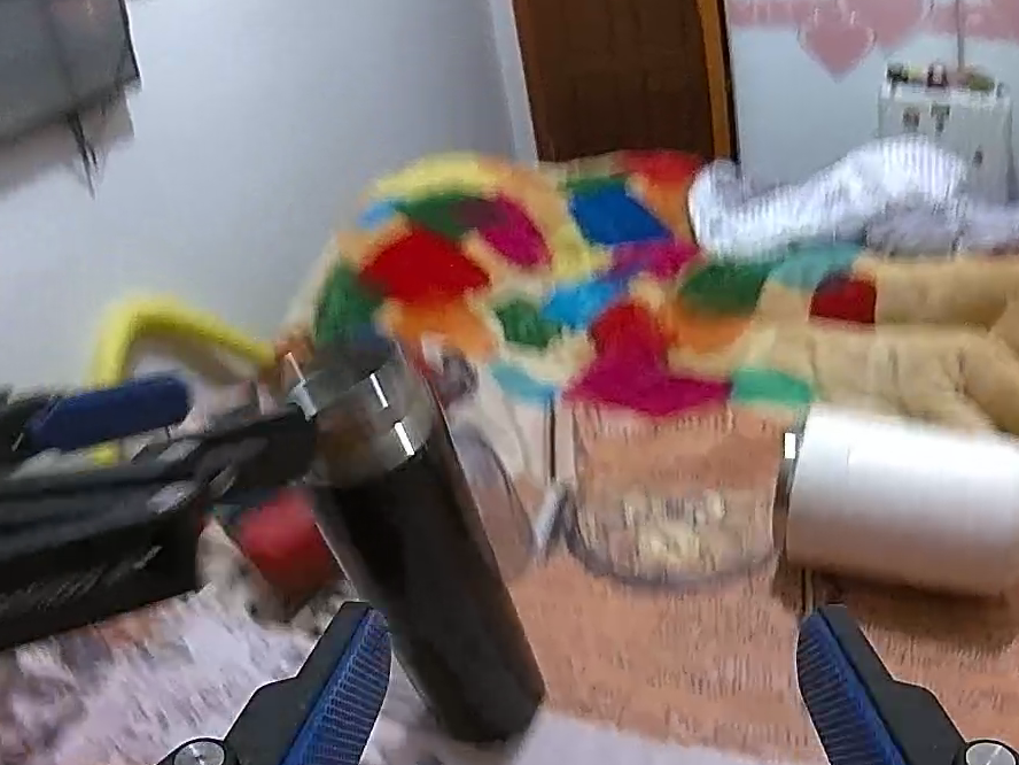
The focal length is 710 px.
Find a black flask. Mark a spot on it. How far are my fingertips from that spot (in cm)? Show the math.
Where the fingertips would meet: at (591, 635), depth ≈ 12.9 cm
Black flask: at (394, 505), depth ≈ 24.5 cm
Forward = object depth - fingertip depth = 24.5 - 12.9 = 11.6 cm
Right of the fingertips ≈ -6.9 cm
Down from the fingertips ≈ -1.3 cm
Straight-line distance = √(forward² + right² + down²) = √(11.6² + (-6.9)² + (-1.3)²) = 13.6 cm
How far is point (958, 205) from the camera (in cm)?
78.2
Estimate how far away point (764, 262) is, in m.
0.868
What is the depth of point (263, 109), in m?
1.567
